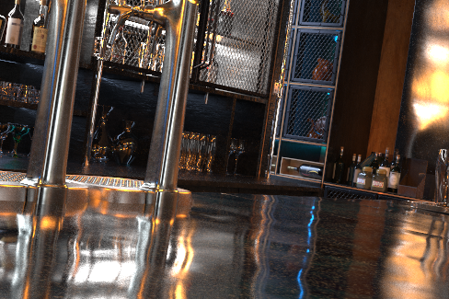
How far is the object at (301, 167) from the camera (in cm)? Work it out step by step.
Endpoints: (280, 165), (322, 172)
True size ≈ 32.3 cm
Size in pixels = √((322 - 280)² + (172 - 165)²) = 43 px
Focal length ≈ 820 px
Distance = focal length × true size / size in pixels = 820 × 32.3 / 43 = 616.0 cm
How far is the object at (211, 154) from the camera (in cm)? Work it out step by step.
Endpoints: (213, 135), (208, 173)
True size ≈ 23.5 cm
Size in pixels = √((213 - 208)² + (173 - 135)²) = 38 px
Distance = focal length × true size / size in pixels = 820 × 23.5 / 38 = 507.1 cm
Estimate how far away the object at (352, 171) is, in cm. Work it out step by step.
Endpoints: (355, 153), (348, 185)
True size ≈ 24.5 cm
Size in pixels = √((355 - 348)² + (185 - 153)²) = 33 px
Distance = focal length × true size / size in pixels = 820 × 24.5 / 33 = 608.8 cm
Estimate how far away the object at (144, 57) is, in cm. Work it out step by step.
Endpoints: (143, 42), (143, 68)
True size ≈ 15.9 cm
Size in pixels = 68 - 42 = 26 px
Distance = focal length × true size / size in pixels = 820 × 15.9 / 26 = 501.5 cm
